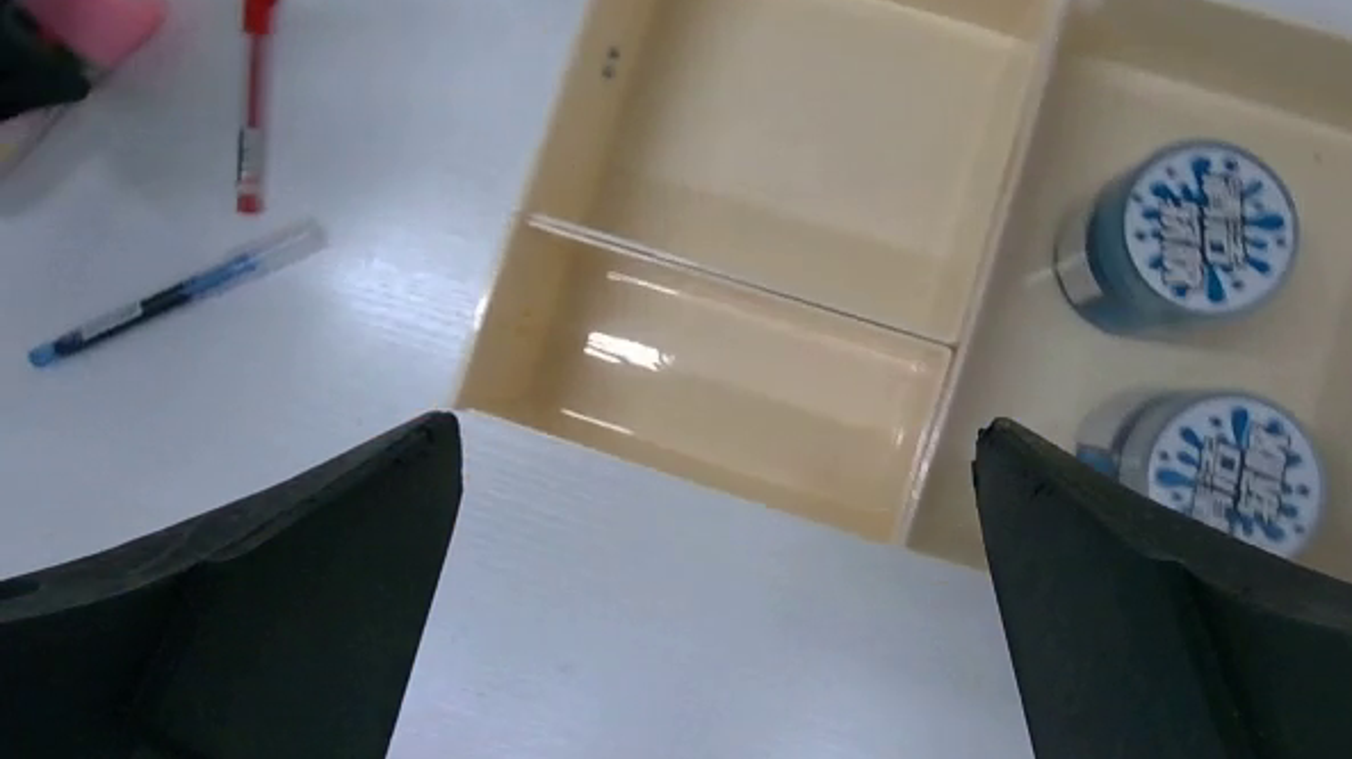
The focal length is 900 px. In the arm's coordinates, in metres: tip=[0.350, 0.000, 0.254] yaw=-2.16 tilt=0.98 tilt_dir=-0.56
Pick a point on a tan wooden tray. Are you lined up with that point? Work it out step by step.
Tan wooden tray: pixel (559, 121)
Where the gripper would land, going straight down: (767, 426)
Gap right in the image ≈ -0.074 m
Gap up in the image ≈ 0.112 m
Image right, in the arm's axes = (cos(yaw), sin(yaw)) = (cos(-2.16), sin(-2.16)) = (-0.556, -0.831)
Image up, in the arm's axes = (-sin(yaw), cos(yaw)) = (0.831, -0.556)
Move = gap right * image right + gap up * image up = -0.074 * (-0.556, -0.831) + 0.112 * (0.831, -0.556) = (0.134, -0.001) m
Goal = tip + move = (0.350, 0.000) + (0.134, -0.001) = (0.484, -0.001) m
Distance to move = sqrt(0.134^2 + (-0.001)^2) = 0.134 m
Lined up (within 0.02 m)? 0.134 >= 0.02, so no
